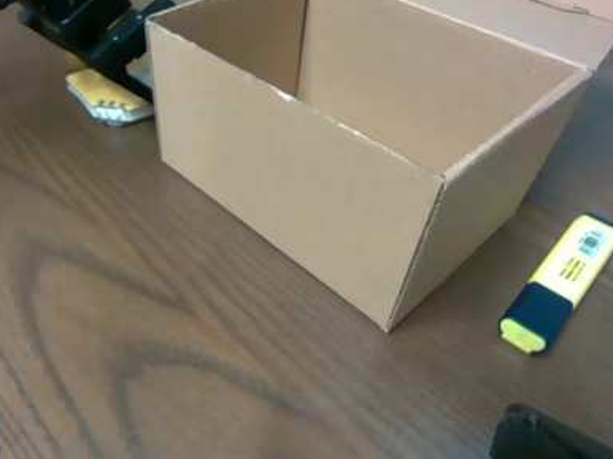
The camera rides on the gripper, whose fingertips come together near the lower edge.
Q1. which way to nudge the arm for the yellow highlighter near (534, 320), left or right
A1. That's right.

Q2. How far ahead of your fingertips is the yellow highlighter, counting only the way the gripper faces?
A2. That'd be 14.7 cm.

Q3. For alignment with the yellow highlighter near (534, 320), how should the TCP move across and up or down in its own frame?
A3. You'd move 14.5 cm to the right and 6.1 cm down.

